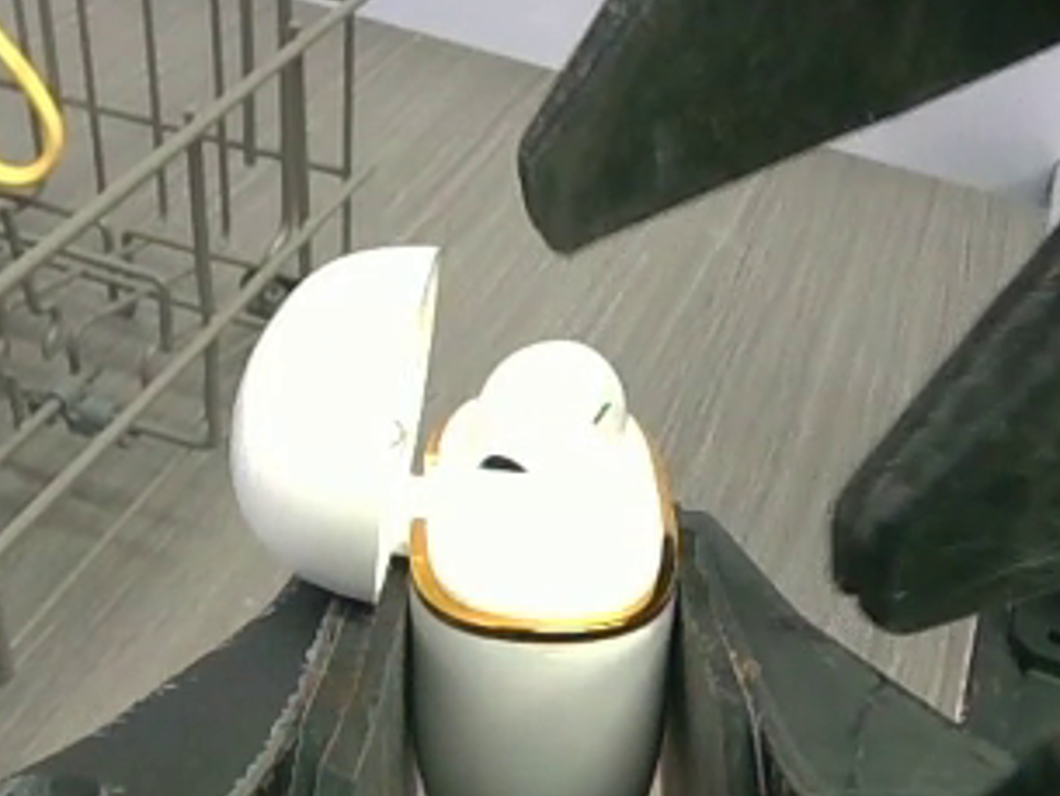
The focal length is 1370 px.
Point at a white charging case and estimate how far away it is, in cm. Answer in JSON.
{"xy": [533, 519], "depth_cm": 11.5}
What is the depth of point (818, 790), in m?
0.07
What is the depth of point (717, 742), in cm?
8.6
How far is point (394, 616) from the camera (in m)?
0.11
